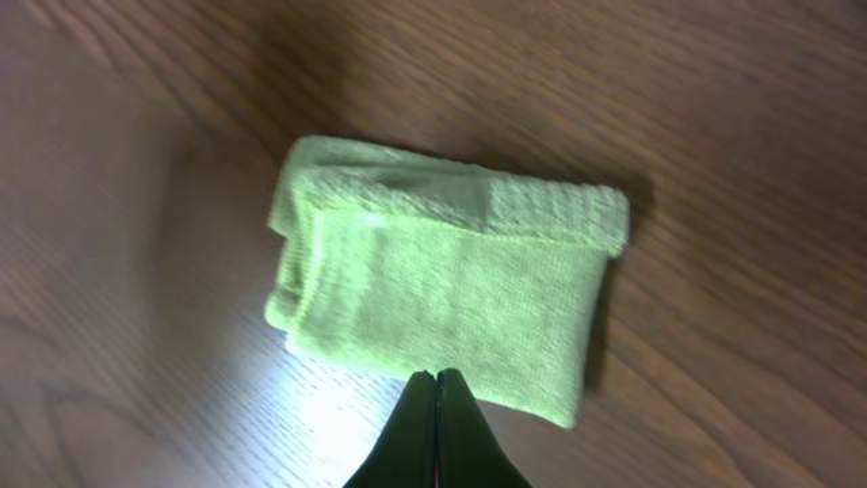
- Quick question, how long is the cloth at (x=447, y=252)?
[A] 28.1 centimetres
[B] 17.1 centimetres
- [B] 17.1 centimetres
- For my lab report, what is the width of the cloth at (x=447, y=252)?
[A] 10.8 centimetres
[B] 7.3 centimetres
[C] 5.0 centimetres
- [A] 10.8 centimetres
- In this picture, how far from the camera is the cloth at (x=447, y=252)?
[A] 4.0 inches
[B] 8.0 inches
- [B] 8.0 inches
